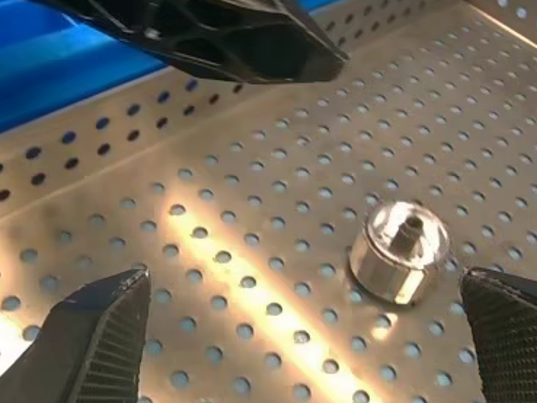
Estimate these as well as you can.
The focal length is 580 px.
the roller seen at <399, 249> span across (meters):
0.034
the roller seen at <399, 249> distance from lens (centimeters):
22.4
